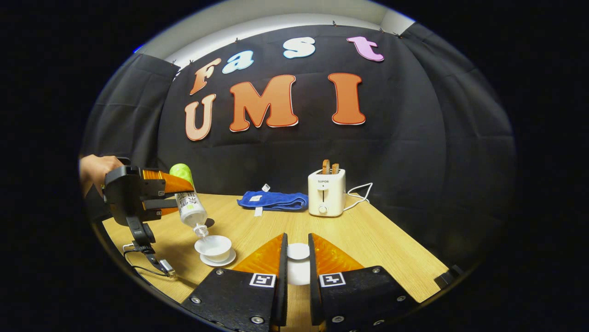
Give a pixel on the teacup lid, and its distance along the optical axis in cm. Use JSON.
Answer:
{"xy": [298, 252], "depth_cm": 11.7}

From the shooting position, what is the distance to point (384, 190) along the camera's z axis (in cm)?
59.9

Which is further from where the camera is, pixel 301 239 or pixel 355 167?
pixel 355 167

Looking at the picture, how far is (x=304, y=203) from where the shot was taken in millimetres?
538

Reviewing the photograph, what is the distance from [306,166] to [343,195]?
0.875 ft

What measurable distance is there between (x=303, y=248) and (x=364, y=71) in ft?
2.625

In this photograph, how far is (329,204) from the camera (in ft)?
1.498

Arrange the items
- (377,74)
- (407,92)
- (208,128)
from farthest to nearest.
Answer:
(208,128) → (377,74) → (407,92)

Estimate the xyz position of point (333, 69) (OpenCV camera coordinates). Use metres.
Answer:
(0.183, -0.550, 0.544)

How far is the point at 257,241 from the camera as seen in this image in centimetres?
33.7

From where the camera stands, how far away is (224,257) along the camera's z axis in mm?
211

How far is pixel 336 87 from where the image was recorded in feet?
1.830

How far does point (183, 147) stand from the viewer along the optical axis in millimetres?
782

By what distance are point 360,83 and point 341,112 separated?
0.199m

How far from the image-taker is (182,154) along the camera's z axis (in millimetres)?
791

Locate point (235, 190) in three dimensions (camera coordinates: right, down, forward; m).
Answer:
(-0.332, 0.130, 0.765)

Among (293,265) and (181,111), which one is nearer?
(293,265)

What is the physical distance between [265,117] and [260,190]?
42.1cm
